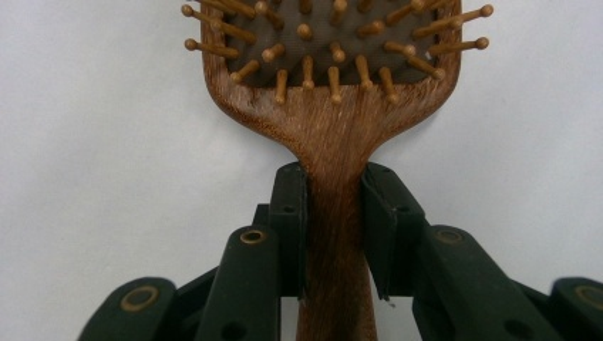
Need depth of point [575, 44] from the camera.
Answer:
Along the camera's viewing axis, point [575, 44] is 4.3 inches out.
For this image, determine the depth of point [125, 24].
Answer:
The distance between the lens and point [125, 24] is 4.4 inches.
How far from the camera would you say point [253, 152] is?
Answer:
Point [253, 152] is at a depth of 4.4 inches.
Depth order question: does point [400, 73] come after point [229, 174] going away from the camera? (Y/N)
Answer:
N
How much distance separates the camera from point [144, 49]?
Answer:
The distance from the camera to point [144, 49] is 4.4 inches.
